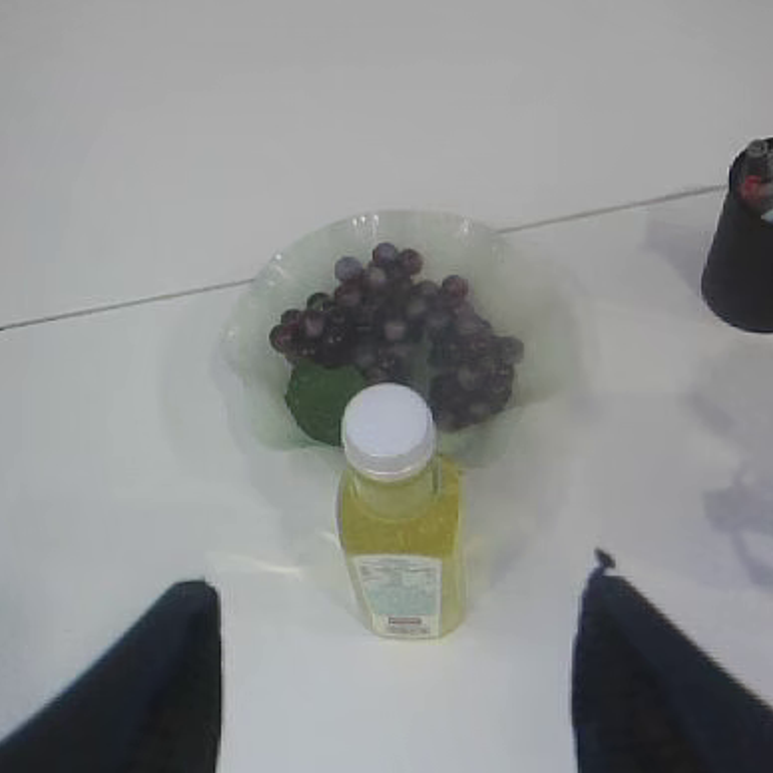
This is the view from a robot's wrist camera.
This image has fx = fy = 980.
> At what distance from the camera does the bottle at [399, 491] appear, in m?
Looks like 0.434 metres.
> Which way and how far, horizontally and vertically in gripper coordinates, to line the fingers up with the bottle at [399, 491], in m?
It's 0.005 metres right and 0.125 metres down in the gripper's frame.
